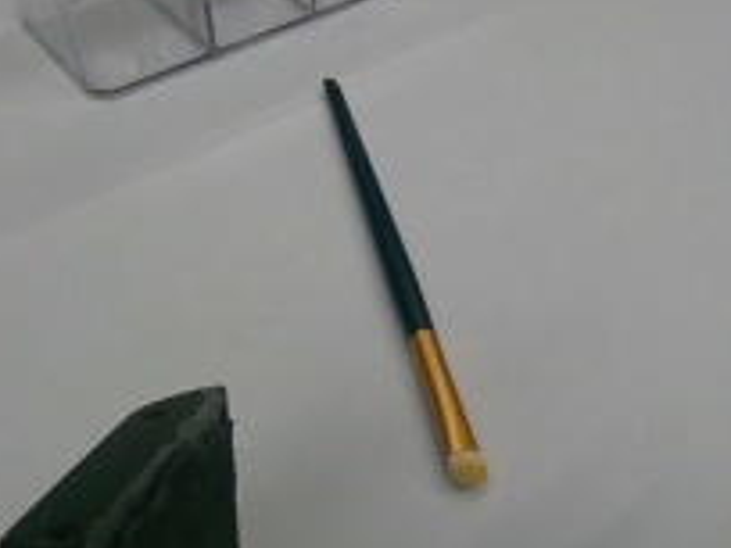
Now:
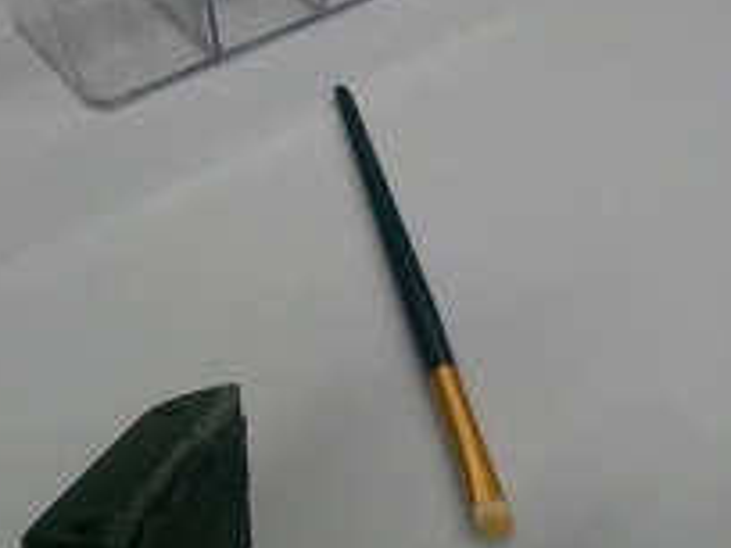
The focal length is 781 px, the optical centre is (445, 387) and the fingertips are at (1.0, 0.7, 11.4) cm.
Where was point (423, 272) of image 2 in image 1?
[406, 249]
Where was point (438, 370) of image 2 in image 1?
[418, 334]
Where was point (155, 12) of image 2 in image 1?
[155, 12]
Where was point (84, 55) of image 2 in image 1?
[87, 49]
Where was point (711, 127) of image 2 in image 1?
[688, 123]
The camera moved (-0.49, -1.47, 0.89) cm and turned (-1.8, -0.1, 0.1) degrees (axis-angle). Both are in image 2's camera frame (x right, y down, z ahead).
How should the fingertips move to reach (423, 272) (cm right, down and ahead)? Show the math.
In image 1: (406, 249)
Lens distortion: small
Corrected for the turn = (406, 249) rotated by (1.8, 0.1, -0.1) degrees = (407, 224)
Parallax in y = 224 − 272 = -48 px
Pixels from centre = 224 − 387 = -163 px
Depth = (focal length × move down − pixels from centre × move ahead) / parallax = (781 × (-1.47) − (-163) × 0.89) / (-48) = (-1148.07 − (-145.07)) / (-48) = -1003 / (-48) = 20.9 cm
Right of the camera = (x − centre x) × depth / focal length = (423 − 445) × 20.9 / 781 = -0.6 cm
Down from the camera = (y − centre y) × depth / focal length = (272 − 387) × 20.9 / 781 = -3.1 cm
Offset = (right, down, depth) − fingertips = (-0.6, -3.1, 20.9) − (1.0, 0.7, 11.4) = (-1.6, -3.8, 9.5) cm
Would the fingertips close on that exact spot? no
